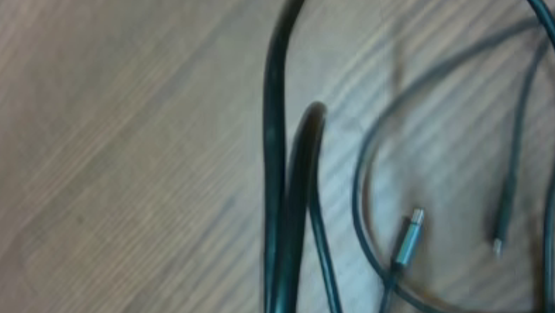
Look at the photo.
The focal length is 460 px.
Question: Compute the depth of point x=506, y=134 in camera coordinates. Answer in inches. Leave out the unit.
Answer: 9.5

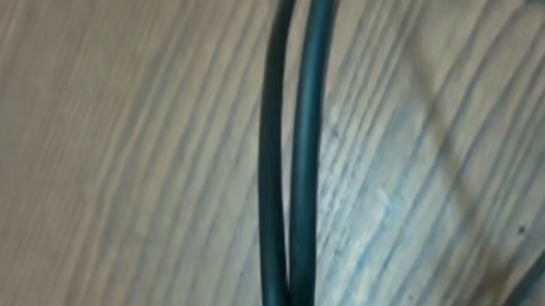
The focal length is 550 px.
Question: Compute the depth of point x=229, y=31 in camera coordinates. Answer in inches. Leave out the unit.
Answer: 9.9

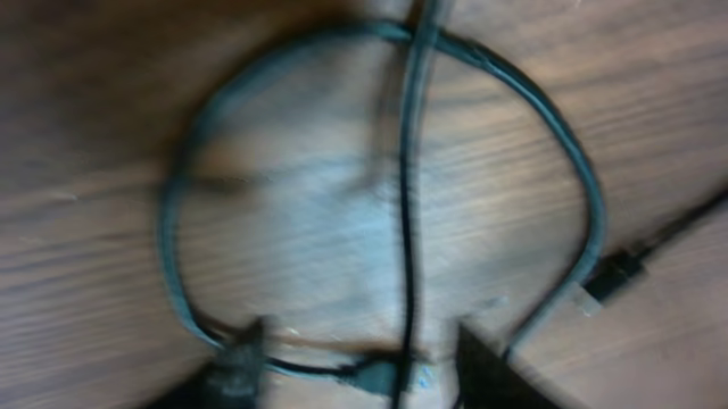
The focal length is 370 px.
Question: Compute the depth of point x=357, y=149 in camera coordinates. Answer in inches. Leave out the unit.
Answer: 4.0

